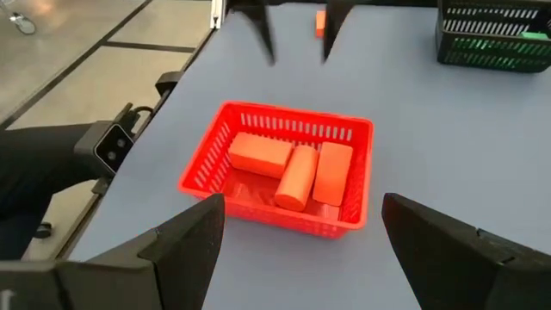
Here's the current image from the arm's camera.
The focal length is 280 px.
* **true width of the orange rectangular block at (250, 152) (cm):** 3.7
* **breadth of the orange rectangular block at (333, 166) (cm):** 2.6
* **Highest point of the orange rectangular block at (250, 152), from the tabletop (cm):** 3.3
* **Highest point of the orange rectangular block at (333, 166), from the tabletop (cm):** 3.9
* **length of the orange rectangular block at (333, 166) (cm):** 5.5
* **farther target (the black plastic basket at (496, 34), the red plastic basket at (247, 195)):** black plastic basket
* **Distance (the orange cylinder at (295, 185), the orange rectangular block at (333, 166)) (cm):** 4.0
